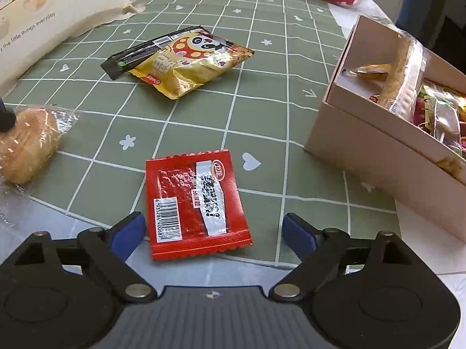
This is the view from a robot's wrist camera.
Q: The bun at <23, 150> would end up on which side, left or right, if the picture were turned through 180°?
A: right
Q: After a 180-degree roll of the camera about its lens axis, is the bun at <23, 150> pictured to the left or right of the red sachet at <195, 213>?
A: right
